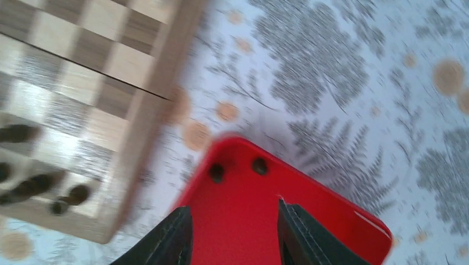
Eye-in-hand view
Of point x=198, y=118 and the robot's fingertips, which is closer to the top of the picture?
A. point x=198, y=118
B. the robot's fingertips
A
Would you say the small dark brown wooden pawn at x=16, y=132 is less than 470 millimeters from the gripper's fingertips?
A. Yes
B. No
A
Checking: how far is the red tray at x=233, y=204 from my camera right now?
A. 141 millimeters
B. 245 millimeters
B
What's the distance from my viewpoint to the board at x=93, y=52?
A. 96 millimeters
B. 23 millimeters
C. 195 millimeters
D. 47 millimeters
C
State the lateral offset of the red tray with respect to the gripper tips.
Left 7 millimeters
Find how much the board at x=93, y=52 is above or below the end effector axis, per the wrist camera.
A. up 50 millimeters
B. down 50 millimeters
A
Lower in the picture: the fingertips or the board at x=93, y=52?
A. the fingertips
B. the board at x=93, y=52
A
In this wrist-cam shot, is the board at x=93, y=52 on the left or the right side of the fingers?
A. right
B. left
B
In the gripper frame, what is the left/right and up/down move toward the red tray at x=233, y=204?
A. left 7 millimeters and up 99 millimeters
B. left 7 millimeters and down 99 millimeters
B
